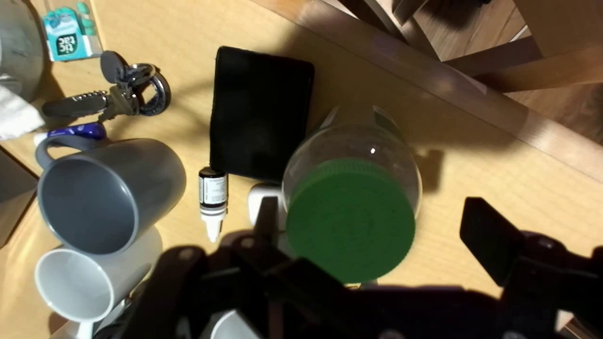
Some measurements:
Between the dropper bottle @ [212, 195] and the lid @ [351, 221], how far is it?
roughly 7.8 in
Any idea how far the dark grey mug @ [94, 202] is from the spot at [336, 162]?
Roughly 10.5 in in a straight line.
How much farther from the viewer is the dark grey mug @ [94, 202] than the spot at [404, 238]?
Roughly 6.5 in farther from the camera.
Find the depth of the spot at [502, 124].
Approximately 11.4 in.
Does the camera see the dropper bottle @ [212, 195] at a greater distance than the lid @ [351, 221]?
yes
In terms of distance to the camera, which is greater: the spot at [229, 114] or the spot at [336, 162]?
The spot at [229, 114] is farther.
